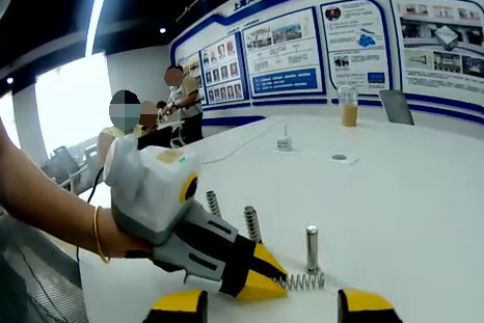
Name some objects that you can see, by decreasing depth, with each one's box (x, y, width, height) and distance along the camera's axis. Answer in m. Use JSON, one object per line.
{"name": "grey mesh chair", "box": [378, 90, 36, 36], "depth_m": 1.045}
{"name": "white power adapter", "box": [276, 124, 17, 28], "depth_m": 0.607}
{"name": "silver metal pin", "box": [306, 225, 14, 49], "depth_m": 0.221}

